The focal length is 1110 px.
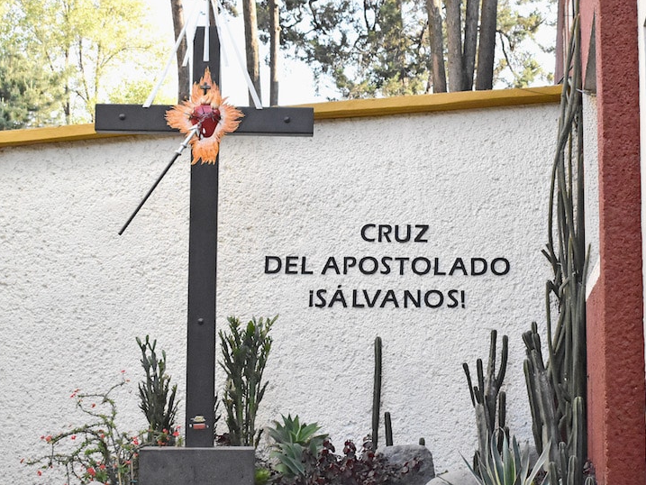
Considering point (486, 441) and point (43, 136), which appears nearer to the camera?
point (486, 441)

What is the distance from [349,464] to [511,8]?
1685 cm

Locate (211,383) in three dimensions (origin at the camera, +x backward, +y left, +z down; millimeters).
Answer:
(-7413, 732, 927)

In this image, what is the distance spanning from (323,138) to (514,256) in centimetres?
166

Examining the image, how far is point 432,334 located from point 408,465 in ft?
3.47

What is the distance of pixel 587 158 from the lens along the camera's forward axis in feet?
25.1

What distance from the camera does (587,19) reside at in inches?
267

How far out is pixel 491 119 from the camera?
26.2 feet

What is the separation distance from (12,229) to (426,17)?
1567 centimetres

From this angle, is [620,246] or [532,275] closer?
[620,246]

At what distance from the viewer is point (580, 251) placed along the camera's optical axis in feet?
21.7

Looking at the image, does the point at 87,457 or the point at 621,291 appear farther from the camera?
the point at 87,457

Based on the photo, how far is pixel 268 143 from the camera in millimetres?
8276

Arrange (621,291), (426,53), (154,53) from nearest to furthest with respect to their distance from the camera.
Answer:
(621,291), (426,53), (154,53)

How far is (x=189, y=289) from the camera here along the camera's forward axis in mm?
7548

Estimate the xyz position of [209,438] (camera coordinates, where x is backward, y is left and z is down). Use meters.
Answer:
(-7.38, 0.74, 1.28)

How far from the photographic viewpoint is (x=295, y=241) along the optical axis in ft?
26.8

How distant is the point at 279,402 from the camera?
806 centimetres

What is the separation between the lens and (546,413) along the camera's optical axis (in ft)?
20.9

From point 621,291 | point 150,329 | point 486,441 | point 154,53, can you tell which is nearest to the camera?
point 621,291

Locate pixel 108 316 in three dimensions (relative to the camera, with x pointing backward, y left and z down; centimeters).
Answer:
(-835, 158, 55)

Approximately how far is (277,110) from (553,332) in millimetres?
2481

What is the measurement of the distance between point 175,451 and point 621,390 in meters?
3.07
